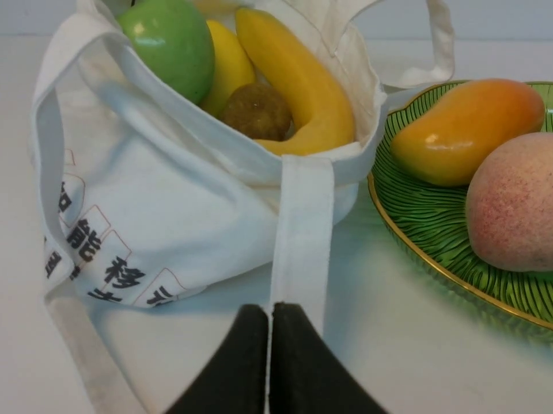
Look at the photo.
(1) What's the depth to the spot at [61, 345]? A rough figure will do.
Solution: 26 centimeters.
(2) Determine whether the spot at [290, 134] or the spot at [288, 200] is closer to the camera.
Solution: The spot at [288, 200].
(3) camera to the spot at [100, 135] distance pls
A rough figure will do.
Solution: 29 centimeters.
